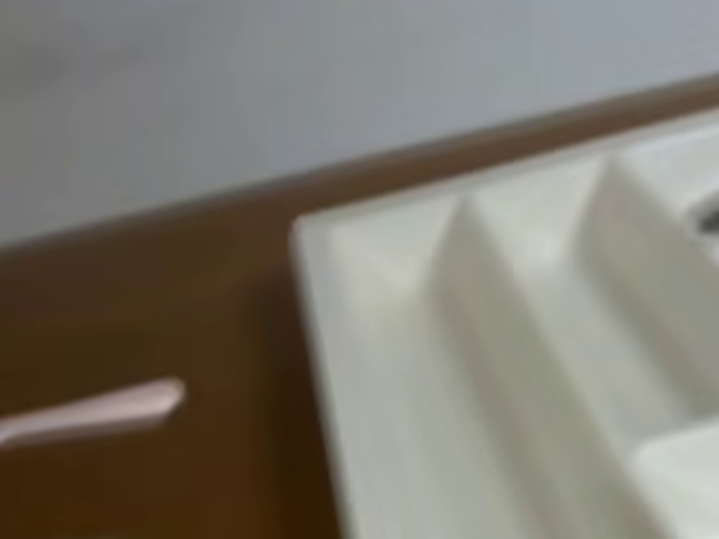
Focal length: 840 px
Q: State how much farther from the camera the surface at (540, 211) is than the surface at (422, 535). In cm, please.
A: 12.9
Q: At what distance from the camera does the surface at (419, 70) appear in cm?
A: 60.0
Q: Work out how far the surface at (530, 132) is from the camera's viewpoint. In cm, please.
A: 60.3
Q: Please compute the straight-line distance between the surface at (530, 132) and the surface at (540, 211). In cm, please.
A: 16.7
